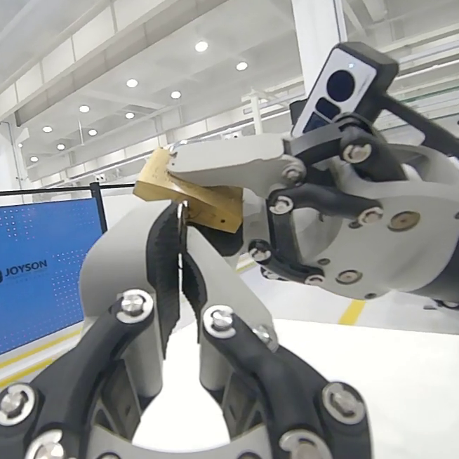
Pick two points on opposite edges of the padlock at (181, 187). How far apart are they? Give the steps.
True size ≈ 4.6 cm
Edges: (143, 168), (242, 218)
Size in pixels = √((242 − 143)² + (218 − 168)²) = 111 px
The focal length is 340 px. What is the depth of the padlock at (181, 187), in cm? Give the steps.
Distance = focal length × true size ÷ size in pixels = 340 × 4.6 ÷ 111 = 14.1 cm
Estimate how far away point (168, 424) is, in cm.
41.6
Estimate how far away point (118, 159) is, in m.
6.30
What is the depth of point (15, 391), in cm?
7.4
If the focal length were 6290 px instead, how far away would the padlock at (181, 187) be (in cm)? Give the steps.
Distance = focal length × true size ÷ size in pixels = 6290 × 4.6 ÷ 111 = 260.7 cm
